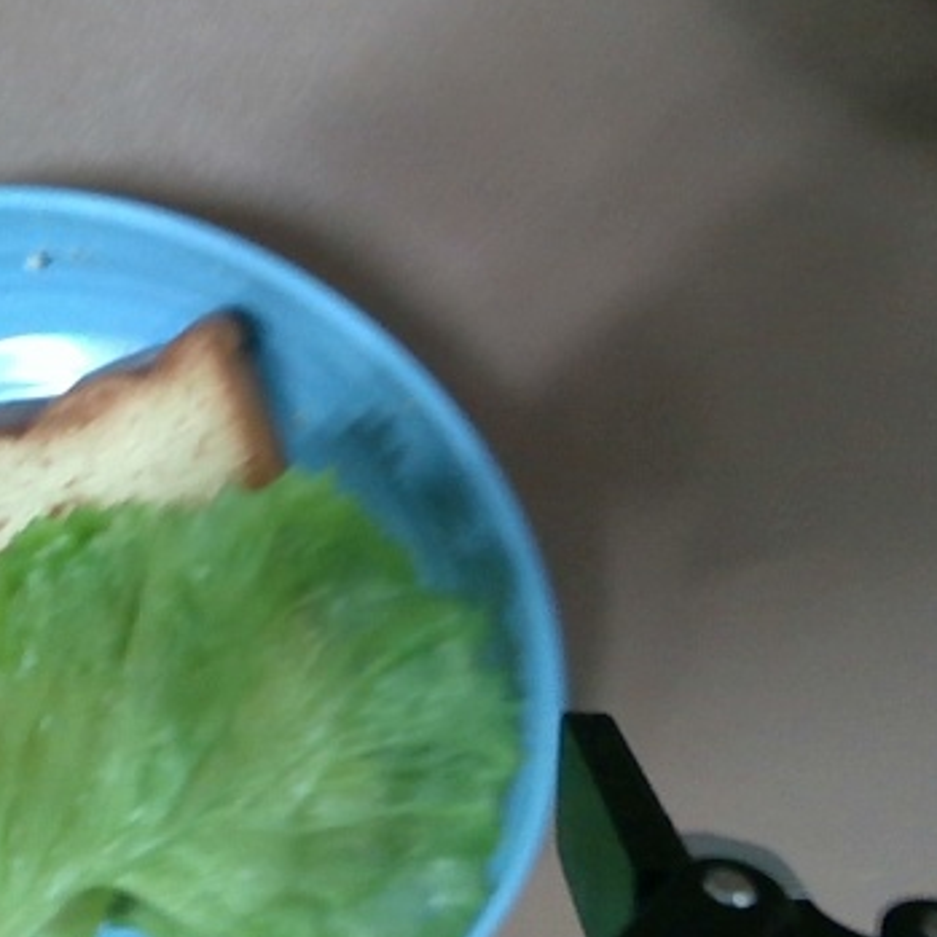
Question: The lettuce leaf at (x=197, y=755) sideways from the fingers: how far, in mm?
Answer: Left 12mm.

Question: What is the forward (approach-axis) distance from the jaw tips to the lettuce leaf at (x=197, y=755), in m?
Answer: 0.011m.

